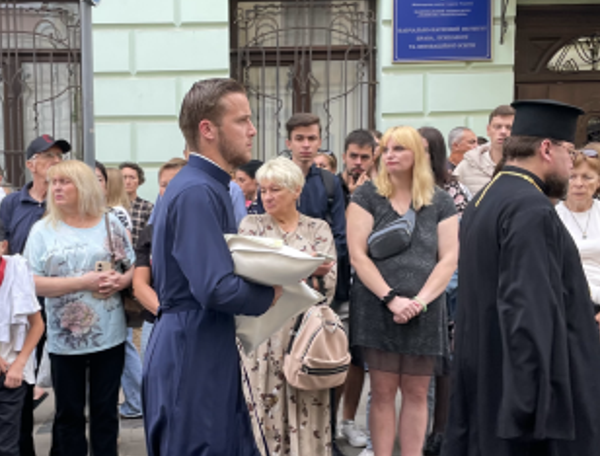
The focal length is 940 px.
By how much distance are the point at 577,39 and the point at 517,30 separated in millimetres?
667

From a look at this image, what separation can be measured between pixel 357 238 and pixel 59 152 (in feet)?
8.26

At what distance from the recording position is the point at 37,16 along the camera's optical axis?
32.4 ft

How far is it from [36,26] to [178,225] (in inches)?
282

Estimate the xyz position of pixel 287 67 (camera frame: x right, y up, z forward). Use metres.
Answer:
(-0.15, 1.71, 10.21)

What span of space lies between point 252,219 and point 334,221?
1191 millimetres

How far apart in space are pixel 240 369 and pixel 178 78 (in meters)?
6.66

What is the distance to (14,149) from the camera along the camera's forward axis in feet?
32.3

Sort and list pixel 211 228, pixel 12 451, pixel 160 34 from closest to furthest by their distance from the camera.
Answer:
1. pixel 211 228
2. pixel 12 451
3. pixel 160 34

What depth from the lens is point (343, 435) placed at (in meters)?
6.62

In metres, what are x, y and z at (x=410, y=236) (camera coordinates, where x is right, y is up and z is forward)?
(0.63, -0.05, 5.45)

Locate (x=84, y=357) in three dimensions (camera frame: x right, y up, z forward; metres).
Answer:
(-1.27, -0.76, 5.43)

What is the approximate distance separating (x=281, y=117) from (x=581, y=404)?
6750mm

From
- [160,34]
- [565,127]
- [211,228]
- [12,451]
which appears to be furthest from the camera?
[160,34]

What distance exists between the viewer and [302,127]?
248 inches

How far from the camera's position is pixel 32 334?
5021 millimetres

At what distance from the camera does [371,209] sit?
5.56 meters

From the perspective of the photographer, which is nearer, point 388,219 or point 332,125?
point 388,219

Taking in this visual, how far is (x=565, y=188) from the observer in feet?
13.4

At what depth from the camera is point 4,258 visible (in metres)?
4.96

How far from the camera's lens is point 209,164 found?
140 inches

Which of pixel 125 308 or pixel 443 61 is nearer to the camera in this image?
pixel 125 308
